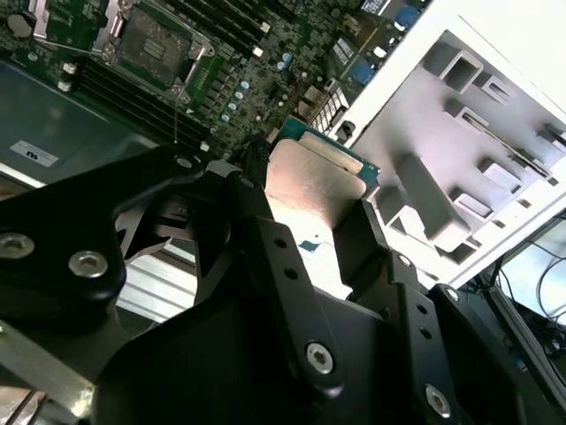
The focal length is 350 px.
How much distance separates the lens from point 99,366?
60 mm

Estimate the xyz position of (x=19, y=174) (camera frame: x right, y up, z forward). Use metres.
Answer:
(-0.189, 0.025, 0.250)

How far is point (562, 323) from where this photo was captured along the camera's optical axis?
5.383 feet

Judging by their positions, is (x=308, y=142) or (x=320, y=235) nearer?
(x=308, y=142)

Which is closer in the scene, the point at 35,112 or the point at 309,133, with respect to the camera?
the point at 309,133

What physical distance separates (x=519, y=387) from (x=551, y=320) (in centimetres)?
200.5

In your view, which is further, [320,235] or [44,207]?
[320,235]

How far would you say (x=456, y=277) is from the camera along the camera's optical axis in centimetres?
52.5

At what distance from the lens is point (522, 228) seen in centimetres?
47.3

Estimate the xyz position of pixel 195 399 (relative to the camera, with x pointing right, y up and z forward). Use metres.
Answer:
(-0.014, -0.030, 0.056)

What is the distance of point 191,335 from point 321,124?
27.3 centimetres

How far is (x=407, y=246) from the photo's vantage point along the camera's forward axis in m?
0.49

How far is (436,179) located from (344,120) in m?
0.25

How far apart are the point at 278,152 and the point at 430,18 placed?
0.13m

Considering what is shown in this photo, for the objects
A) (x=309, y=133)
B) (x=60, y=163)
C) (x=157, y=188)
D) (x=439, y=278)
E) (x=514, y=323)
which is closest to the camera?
(x=157, y=188)

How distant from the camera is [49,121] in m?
0.32

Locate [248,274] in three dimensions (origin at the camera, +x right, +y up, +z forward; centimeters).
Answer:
(-0.8, -1.6, 8.5)

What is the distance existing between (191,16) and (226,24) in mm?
33

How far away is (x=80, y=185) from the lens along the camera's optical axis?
0.266ft

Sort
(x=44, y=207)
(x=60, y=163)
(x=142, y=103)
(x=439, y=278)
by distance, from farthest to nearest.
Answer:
(x=439, y=278) → (x=142, y=103) → (x=60, y=163) → (x=44, y=207)

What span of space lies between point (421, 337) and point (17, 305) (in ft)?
0.28

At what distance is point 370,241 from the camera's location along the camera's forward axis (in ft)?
0.44

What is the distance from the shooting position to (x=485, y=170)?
1.332ft
